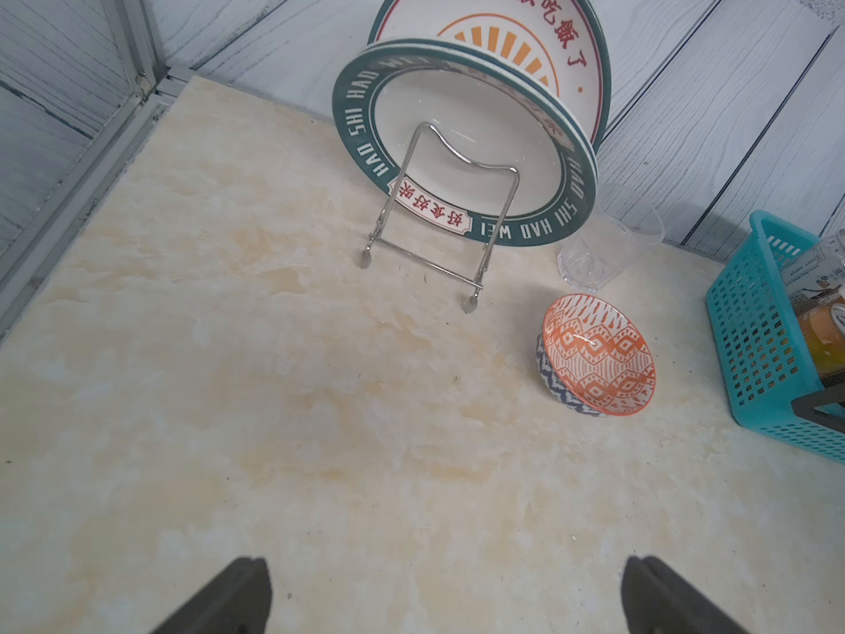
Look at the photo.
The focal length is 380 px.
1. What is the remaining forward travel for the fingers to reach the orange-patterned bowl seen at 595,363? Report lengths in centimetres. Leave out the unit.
27.5
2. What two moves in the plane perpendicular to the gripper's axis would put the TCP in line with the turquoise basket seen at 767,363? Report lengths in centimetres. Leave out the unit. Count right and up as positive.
(+33.5, -10.0)
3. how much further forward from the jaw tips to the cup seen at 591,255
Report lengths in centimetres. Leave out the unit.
34.6
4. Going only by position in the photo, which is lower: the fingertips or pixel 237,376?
the fingertips
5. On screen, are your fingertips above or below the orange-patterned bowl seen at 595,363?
below
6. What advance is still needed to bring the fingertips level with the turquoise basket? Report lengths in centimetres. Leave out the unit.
27.5
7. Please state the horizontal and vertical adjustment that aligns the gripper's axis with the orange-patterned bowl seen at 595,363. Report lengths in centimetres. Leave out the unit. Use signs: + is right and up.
(+16.2, -10.1)
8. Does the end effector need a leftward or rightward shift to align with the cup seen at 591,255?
right
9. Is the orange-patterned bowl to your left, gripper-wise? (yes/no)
no
